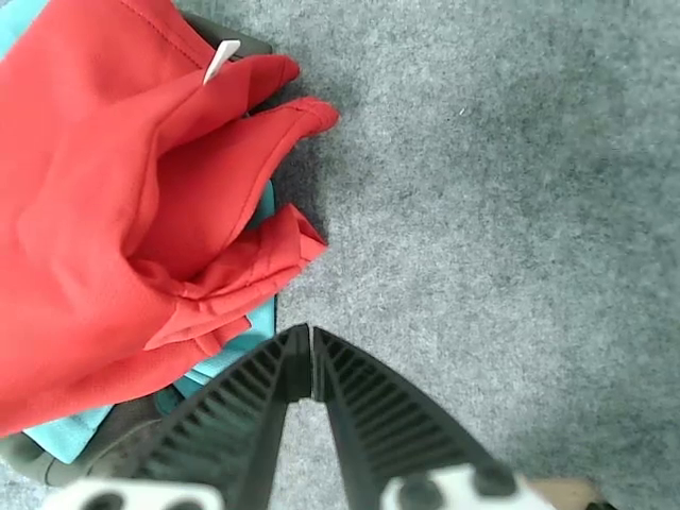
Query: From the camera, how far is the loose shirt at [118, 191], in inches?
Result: approx. 5.1 in
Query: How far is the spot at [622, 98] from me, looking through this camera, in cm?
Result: approx. 22.5 cm
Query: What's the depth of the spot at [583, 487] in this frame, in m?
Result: approx. 0.240 m
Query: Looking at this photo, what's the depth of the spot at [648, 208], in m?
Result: approx. 0.226 m
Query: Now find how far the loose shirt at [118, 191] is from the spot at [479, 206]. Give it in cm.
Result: approx. 17.1 cm
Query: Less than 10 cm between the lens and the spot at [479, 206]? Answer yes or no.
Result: no
